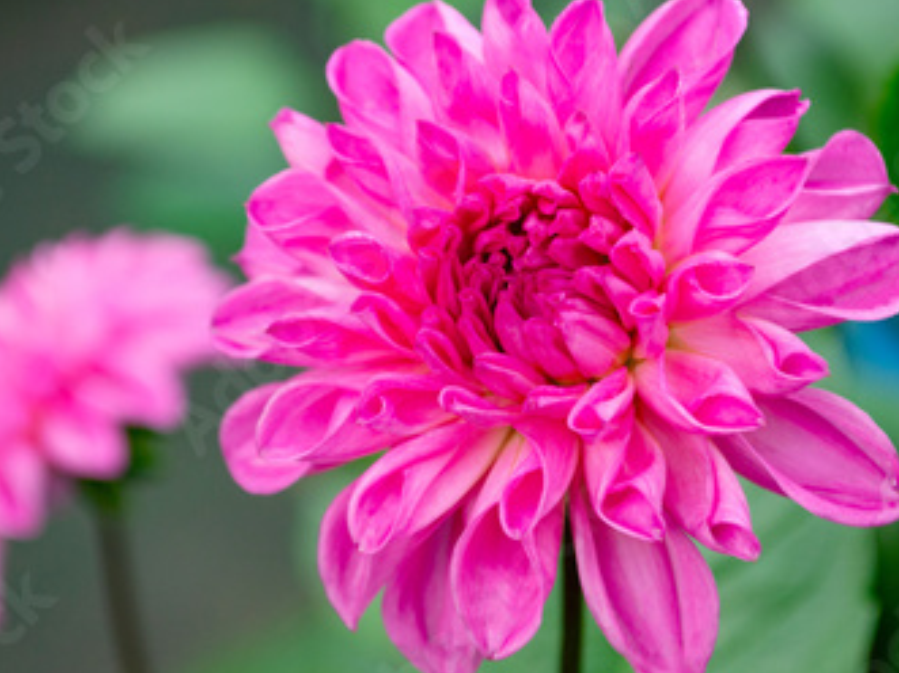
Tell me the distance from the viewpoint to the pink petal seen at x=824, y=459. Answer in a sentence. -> The pink petal seen at x=824, y=459 is at a depth of 33.5 cm.
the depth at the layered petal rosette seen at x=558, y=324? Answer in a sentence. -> The layered petal rosette seen at x=558, y=324 sits 34.8 cm from the camera.
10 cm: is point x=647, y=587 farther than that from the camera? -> yes
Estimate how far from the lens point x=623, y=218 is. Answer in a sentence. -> Point x=623, y=218 lies at roughly 35.1 cm from the camera.
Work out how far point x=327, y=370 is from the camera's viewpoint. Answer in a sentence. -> The distance from the camera to point x=327, y=370 is 35.9 cm.
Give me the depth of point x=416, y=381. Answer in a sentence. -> Measured from the camera, point x=416, y=381 is 34.6 cm away.
